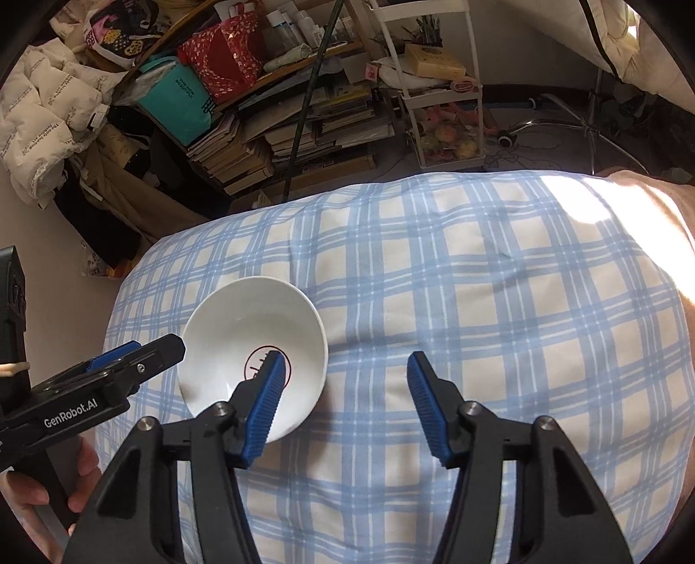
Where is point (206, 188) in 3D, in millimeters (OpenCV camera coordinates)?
(-554, -395, 904)

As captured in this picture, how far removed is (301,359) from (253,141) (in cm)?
83.8

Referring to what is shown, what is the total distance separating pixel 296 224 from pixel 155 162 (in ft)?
2.985

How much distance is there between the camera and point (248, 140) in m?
0.728

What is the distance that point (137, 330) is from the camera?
0.300m

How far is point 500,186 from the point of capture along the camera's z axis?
0.197 meters

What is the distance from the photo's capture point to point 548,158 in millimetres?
612

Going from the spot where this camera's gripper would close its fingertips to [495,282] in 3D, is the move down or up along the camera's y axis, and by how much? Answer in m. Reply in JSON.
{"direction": "up", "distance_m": 0.041}

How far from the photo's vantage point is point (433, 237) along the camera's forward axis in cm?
19.4

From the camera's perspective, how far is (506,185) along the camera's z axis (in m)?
0.196

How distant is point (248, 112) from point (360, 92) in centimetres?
36.8

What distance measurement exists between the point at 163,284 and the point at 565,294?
0.436 m

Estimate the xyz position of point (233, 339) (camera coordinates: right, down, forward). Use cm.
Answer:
(-9.0, 4.1, 19.8)

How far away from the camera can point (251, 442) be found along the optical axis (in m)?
0.068

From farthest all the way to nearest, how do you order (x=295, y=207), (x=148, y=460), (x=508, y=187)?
(x=295, y=207), (x=508, y=187), (x=148, y=460)

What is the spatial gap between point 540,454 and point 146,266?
52.0cm

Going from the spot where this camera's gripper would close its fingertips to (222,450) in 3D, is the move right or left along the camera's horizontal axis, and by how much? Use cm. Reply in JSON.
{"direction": "left", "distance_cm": 3.5}

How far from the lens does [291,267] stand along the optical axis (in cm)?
23.3

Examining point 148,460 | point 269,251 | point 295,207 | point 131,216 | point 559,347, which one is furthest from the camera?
point 131,216

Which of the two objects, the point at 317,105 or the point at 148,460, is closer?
the point at 148,460

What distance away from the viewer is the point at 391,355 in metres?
0.168

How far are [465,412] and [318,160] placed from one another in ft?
3.156

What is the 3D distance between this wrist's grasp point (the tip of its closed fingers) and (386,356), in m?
0.047

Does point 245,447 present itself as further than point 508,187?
No

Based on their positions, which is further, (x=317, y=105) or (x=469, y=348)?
(x=317, y=105)

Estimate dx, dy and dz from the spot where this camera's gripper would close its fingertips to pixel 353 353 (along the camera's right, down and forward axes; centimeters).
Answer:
(0.4, 0.8, 5.0)

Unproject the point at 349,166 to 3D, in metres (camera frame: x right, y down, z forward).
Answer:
(0.011, -0.411, 0.839)
